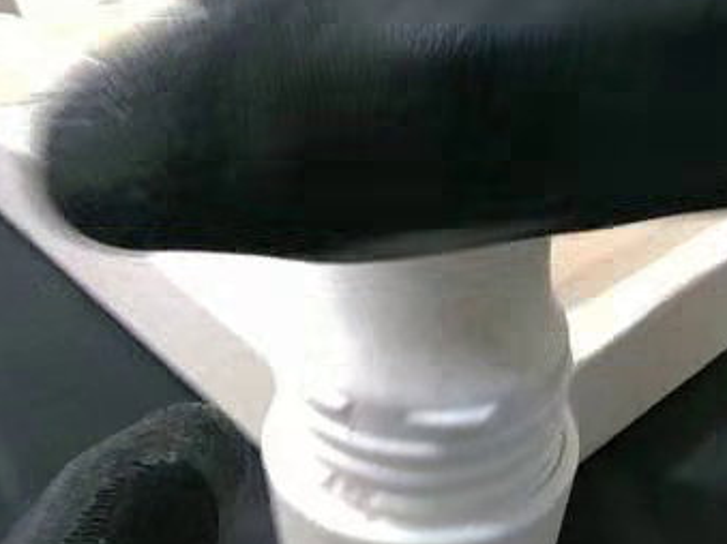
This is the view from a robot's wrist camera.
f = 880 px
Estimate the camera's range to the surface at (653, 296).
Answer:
~175 millimeters
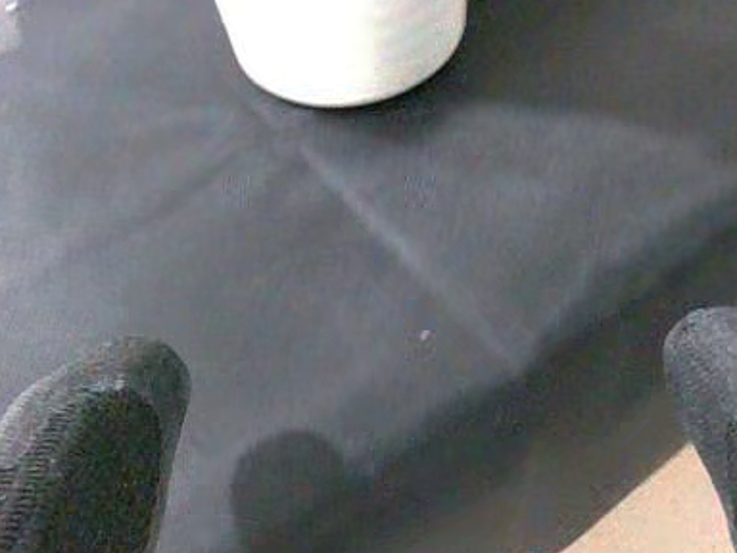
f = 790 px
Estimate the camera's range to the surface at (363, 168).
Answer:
~176 millimeters
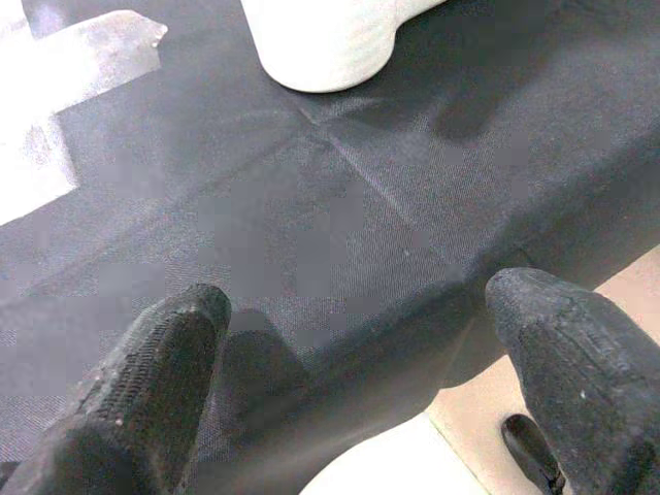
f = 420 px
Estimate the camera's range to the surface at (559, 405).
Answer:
~72 millimeters
